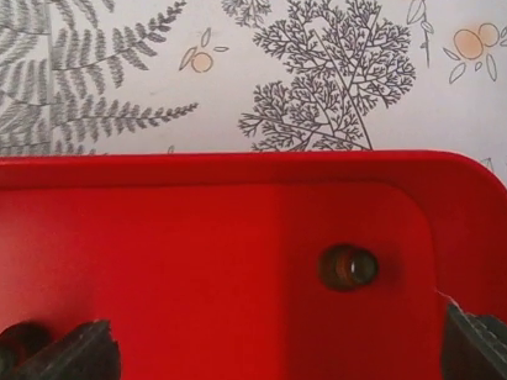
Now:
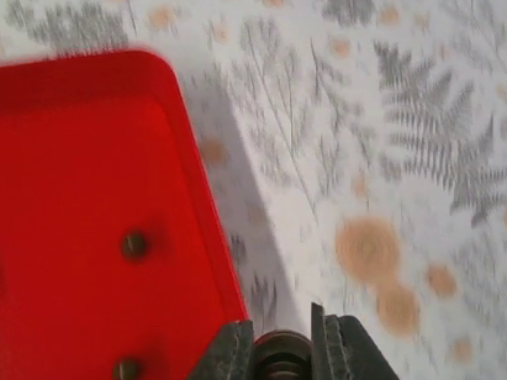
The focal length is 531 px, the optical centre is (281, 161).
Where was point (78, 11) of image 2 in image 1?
[340, 8]
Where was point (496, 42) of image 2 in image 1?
out of view
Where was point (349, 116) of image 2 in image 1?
out of view
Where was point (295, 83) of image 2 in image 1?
out of view
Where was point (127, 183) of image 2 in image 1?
[374, 354]
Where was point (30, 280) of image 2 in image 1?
out of view
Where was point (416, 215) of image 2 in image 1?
out of view
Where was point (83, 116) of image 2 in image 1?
[321, 212]
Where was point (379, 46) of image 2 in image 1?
out of view
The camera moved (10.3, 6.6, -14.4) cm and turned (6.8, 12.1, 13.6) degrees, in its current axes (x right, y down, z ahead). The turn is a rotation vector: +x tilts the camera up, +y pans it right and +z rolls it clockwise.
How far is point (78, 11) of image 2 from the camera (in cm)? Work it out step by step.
In image 1: (340, 8)
Lens distortion: small
Corrected for the turn = (340, 8) rotated by (-6.8, -12.1, -13.6) degrees = (199, 77)
Parallax in x = 199 − 78 = 121 px
Pixels from centre = 199 − 281 = -82 px
Depth = (focal length × move right − pixels from centre × move ahead) ÷ parallax = (531 × 10.3 − (-82) × (-14.4)) ÷ 121 = (5469.3 − 1180.8) ÷ 121 = 4288.5 ÷ 121 = 35.4 cm
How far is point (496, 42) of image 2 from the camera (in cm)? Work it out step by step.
In image 1: out of view, so can't triangulate
Estimated depth ≈ 44.8 cm
